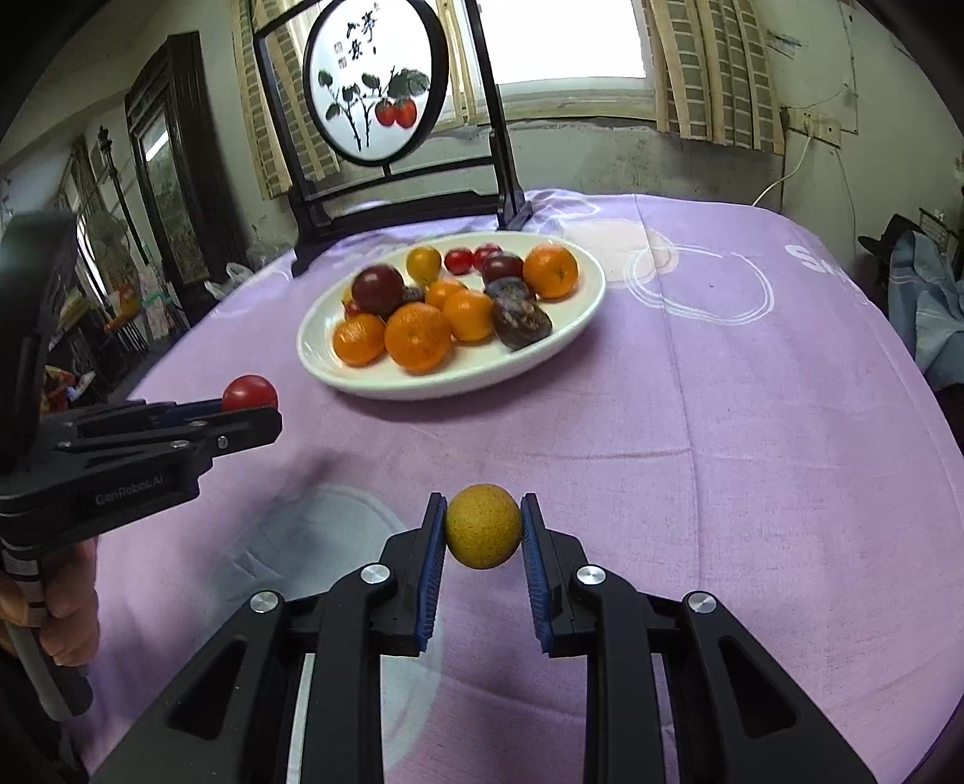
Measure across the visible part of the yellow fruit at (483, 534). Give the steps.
Real span ≈ 2.7 cm
Endpoints: (483, 483), (483, 570)
Span in the image = 570 - 483 = 87 px
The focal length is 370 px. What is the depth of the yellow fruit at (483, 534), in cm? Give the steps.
Depth = focal length * real span / span in the image = 370 * 2.7 / 87 = 11.5 cm
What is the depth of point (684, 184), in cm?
78.7
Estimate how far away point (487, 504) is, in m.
0.109
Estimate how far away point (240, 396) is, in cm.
15.4
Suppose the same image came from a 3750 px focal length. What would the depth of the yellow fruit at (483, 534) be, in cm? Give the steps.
Depth = focal length * real span / span in the image = 3750 * 2.7 / 87 = 116.4 cm
